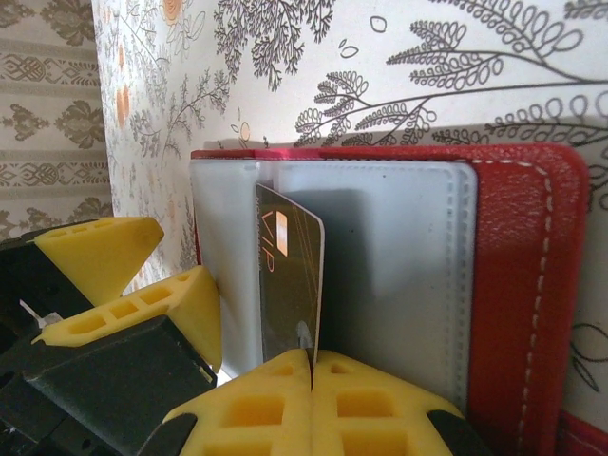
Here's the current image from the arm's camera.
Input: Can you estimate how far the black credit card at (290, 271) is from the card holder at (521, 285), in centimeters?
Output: roughly 6 centimeters
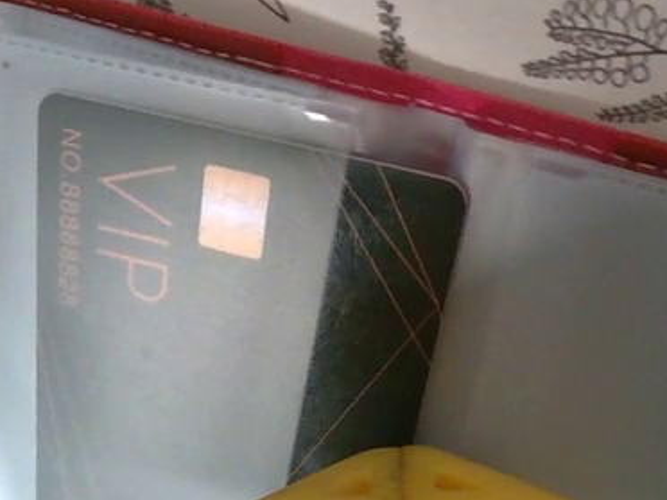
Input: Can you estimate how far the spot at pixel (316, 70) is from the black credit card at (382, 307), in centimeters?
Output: roughly 3 centimeters
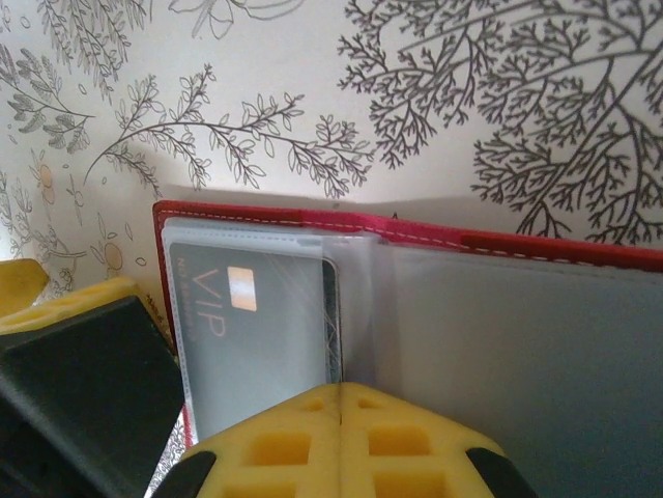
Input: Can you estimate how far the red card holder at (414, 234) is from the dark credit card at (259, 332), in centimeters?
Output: roughly 5 centimeters
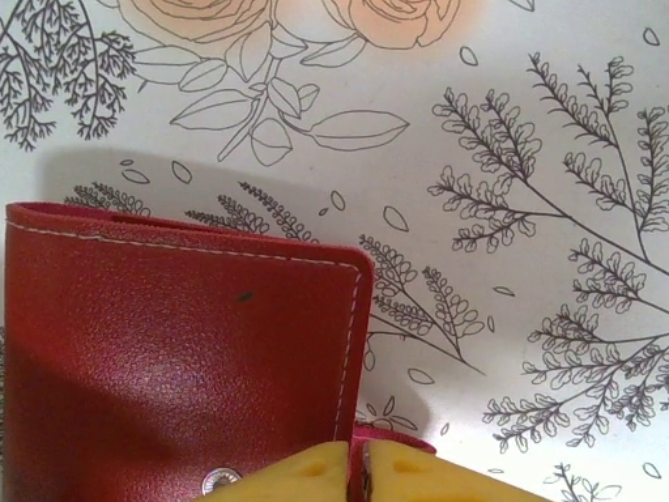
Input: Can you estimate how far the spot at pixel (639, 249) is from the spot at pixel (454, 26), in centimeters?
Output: roughly 6 centimeters
